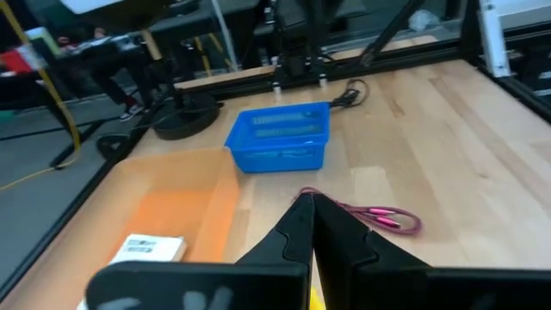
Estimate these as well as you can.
Compare the point at (46, 149) with the point at (54, 68): which one is closer to the camera? Reply in plain English.
The point at (54, 68) is nearer the lens.

How far is the point at (4, 147) from me, looking through this camera? No need to be exact. Reply in plain English.
I'd say 10 feet.

Camera-wise, the point at (447, 149) or the point at (26, 210), which is closer? Reply in plain English.
Should be the point at (447, 149).

How far is the point at (54, 68) away from the point at (4, 147)? No need to be exact. Reply in plain English.
Best guess: 6 feet.

